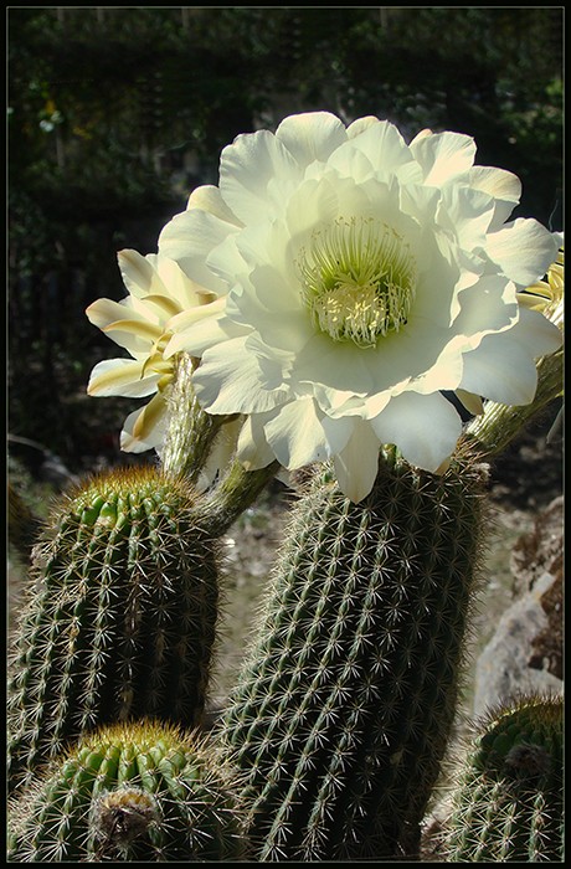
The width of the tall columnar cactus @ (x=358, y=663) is 0.092 metres.
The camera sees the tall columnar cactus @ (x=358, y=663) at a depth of 0.641 metres.
